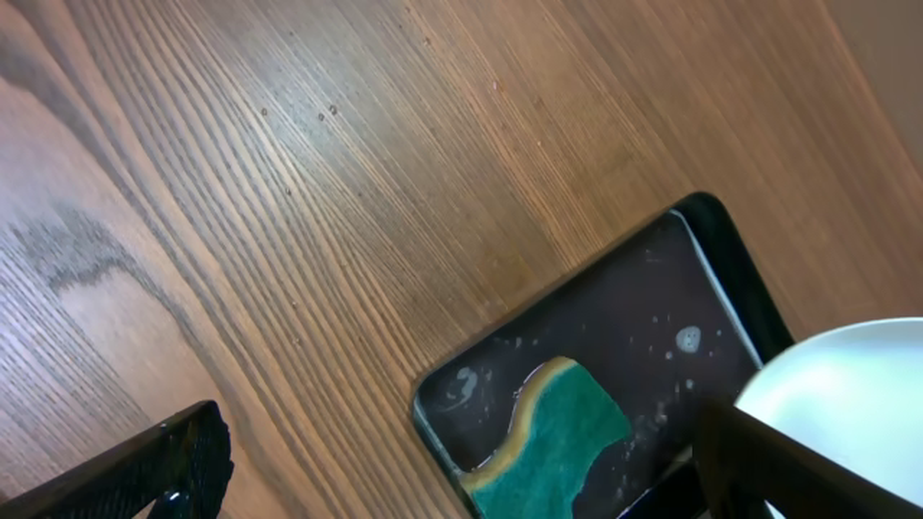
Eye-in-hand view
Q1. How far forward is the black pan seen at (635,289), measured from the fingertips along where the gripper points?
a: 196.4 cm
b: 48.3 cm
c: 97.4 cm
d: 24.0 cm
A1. d

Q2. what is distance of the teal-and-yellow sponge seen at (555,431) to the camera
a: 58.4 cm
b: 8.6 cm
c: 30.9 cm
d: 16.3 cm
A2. c

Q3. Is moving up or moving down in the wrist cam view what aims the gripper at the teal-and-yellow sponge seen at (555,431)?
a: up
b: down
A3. b

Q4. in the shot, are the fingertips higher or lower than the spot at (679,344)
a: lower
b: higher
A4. a

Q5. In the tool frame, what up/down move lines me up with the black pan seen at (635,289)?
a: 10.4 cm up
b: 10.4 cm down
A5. b

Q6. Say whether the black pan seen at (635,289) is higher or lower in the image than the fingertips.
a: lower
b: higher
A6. b

